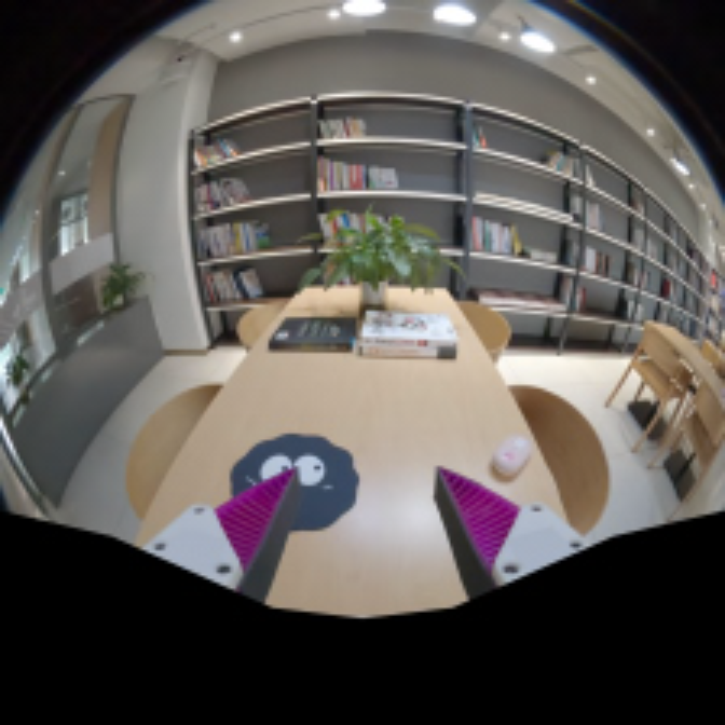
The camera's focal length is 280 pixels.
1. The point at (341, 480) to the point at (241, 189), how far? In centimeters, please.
Roughly 235.2 cm in a straight line.
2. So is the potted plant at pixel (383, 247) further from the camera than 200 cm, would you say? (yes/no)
No
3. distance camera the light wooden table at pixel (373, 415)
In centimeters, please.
It's 56.3 cm away.
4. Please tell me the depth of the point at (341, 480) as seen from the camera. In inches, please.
16.6 in from the camera.
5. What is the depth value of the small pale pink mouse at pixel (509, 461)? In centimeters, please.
The small pale pink mouse at pixel (509, 461) sits about 40.3 cm away.
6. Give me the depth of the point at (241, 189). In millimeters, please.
It's roughly 1845 mm from the lens.
